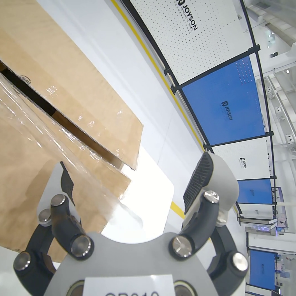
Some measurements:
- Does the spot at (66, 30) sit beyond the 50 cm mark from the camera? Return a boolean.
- True
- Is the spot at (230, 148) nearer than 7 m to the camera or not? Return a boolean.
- True
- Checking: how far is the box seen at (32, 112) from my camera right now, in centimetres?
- It's roughly 11.6 cm from the lens.
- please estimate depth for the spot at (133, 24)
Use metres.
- That's 1.672 m.
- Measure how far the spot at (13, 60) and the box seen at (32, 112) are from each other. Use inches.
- Around 2.1 in.
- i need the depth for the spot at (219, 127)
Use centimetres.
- 252.6 cm or so.
